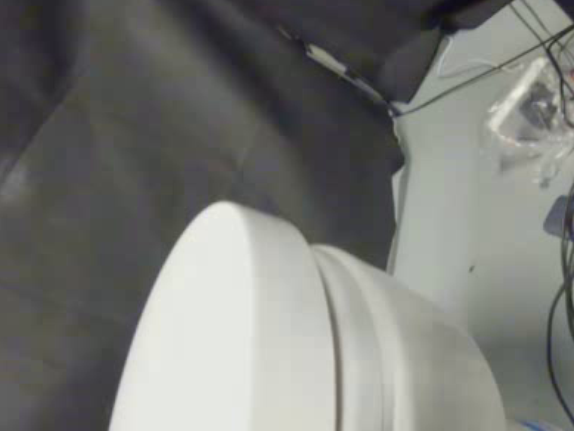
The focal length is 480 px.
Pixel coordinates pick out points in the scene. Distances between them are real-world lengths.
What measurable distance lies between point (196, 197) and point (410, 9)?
68.2 centimetres

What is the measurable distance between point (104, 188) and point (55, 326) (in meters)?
0.23

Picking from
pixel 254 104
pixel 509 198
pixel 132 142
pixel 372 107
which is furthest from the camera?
pixel 372 107

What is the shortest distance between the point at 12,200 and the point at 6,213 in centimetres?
2.3

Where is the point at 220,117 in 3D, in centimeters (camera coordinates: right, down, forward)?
(-11.6, -19.4, 80.8)

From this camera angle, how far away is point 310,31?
1.01m

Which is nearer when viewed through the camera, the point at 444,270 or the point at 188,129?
the point at 444,270

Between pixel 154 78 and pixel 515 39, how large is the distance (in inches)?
25.79

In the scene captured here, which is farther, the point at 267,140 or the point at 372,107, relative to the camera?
the point at 372,107

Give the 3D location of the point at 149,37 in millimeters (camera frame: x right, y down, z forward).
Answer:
(-256, -375, 795)

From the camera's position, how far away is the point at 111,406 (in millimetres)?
564

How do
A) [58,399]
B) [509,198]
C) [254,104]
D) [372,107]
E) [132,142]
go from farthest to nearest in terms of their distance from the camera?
[372,107], [254,104], [132,142], [509,198], [58,399]

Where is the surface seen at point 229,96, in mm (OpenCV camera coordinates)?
(-107, -242, 829)

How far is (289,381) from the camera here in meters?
0.14

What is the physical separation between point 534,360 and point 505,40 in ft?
2.37

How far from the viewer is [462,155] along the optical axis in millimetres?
769

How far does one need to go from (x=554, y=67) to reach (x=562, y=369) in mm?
508

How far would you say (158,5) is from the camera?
2.712 feet

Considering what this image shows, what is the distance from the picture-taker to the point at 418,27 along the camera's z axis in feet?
3.31

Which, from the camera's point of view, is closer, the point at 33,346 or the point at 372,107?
the point at 33,346

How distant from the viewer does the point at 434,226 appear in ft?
2.41

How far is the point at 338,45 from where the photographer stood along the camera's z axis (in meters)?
1.03

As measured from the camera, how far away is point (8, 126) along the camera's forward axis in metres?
0.62
